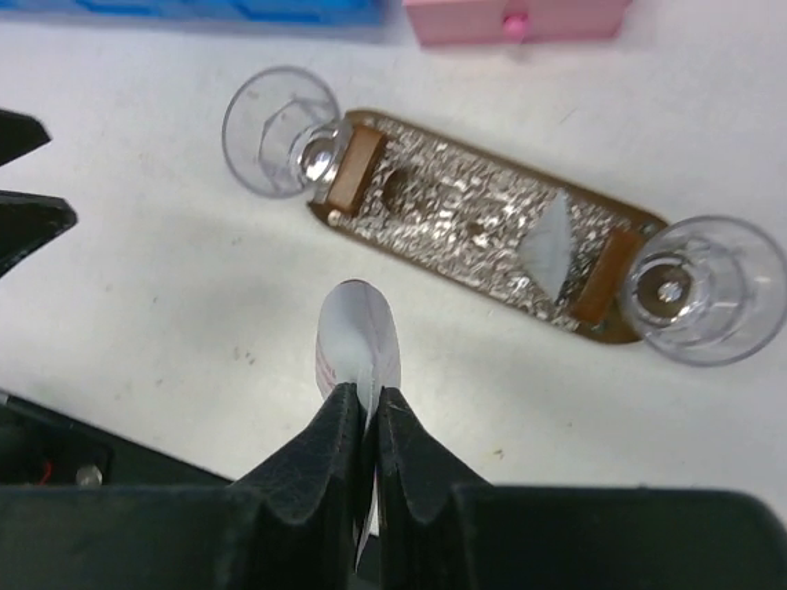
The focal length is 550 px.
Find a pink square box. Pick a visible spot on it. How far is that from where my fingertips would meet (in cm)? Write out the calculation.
Where the fingertips would meet: pixel (365, 397), depth ≈ 14.9 cm
Pink square box: pixel (441, 21), depth ≈ 38.7 cm
Ahead = object depth - fingertip depth = 38.7 - 14.9 = 23.8 cm
Right of the fingertips ≈ 5.0 cm
Down from the fingertips ≈ -24.0 cm
Straight-line distance = √(ahead² + right² + down²) = √(23.8² + 5.0² + (-24.0)²) = 34.2 cm
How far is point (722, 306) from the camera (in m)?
0.35
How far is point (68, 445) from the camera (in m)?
0.54
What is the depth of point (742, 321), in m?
0.32
